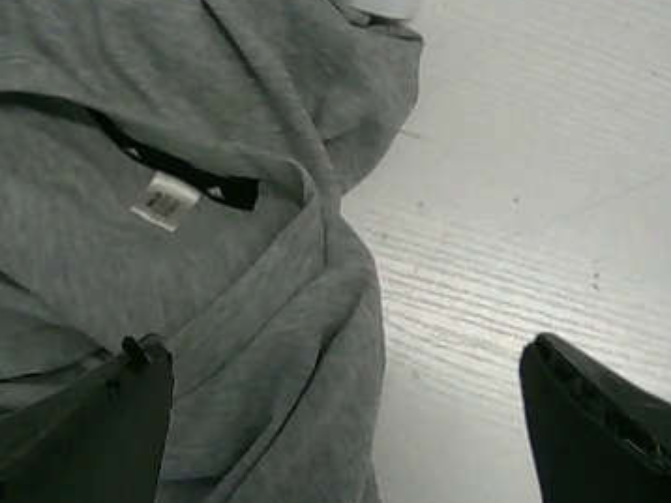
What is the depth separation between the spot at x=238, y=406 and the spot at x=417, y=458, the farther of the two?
5.3 centimeters.
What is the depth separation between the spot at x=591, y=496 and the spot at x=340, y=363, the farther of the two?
13.2 centimeters.
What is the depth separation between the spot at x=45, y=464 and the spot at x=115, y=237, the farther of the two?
15.6 centimeters.
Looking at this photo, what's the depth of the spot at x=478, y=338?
29.2 centimeters.
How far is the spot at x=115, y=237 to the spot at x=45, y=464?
16.3 centimeters.
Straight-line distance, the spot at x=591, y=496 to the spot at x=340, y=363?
13.7 centimeters.
